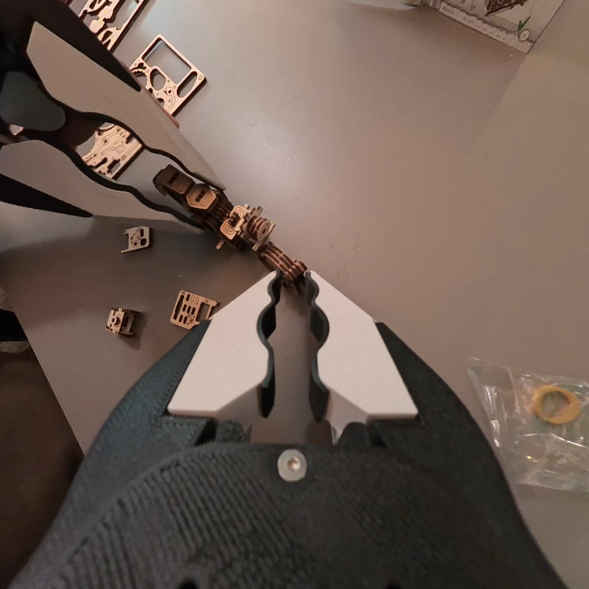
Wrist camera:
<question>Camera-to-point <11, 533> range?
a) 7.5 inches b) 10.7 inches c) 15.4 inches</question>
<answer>a) 7.5 inches</answer>
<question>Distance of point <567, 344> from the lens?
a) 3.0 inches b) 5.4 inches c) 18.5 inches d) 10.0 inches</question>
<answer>b) 5.4 inches</answer>
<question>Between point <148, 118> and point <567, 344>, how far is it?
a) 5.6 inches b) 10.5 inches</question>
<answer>b) 10.5 inches</answer>
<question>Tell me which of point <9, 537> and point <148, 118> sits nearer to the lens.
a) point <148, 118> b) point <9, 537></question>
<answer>a) point <148, 118></answer>
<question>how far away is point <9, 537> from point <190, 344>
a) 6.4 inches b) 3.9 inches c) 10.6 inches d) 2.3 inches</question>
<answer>c) 10.6 inches</answer>
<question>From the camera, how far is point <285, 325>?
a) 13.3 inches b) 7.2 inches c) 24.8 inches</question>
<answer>b) 7.2 inches</answer>
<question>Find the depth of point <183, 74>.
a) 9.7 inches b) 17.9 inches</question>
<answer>a) 9.7 inches</answer>
